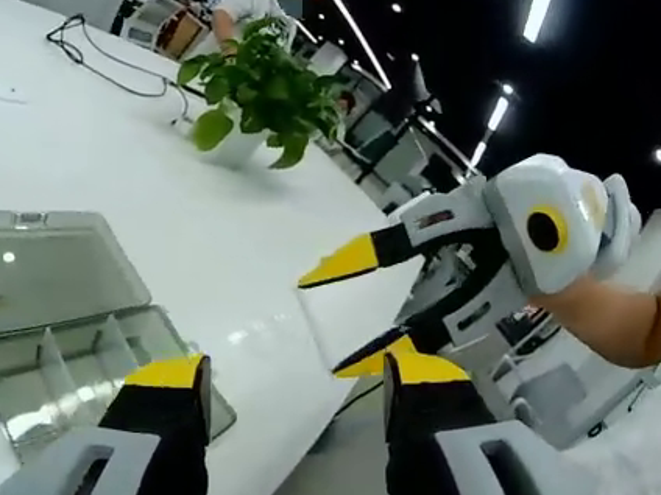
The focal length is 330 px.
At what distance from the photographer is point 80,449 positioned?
43 millimetres

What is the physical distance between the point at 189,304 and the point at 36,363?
188 mm

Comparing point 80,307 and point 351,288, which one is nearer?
point 80,307

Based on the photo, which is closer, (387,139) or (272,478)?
(272,478)

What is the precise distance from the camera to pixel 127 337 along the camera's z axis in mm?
234

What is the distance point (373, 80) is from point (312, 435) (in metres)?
5.606

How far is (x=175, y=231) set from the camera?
0.397m

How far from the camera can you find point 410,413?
0.077m

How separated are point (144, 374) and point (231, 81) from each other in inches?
23.68

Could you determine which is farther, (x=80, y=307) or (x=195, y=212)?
(x=195, y=212)

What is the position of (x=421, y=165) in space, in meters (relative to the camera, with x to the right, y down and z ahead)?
(1.602, -1.379, 5.426)

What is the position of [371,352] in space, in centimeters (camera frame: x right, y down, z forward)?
(2.4, 5.9, 17.7)

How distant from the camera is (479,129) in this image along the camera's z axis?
189.95 inches

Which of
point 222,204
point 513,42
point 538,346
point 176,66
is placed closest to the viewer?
point 222,204

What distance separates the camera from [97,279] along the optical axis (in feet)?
0.746

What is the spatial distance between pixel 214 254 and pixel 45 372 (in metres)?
0.289

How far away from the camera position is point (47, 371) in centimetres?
15.8

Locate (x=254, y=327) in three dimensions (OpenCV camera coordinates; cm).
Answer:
(-9.1, 10.0, 38.9)

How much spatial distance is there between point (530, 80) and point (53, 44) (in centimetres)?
423.6

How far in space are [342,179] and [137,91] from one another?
113.7 centimetres

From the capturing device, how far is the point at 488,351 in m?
2.588

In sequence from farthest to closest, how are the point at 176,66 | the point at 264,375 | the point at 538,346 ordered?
the point at 538,346, the point at 176,66, the point at 264,375

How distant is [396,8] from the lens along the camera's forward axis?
3610 mm
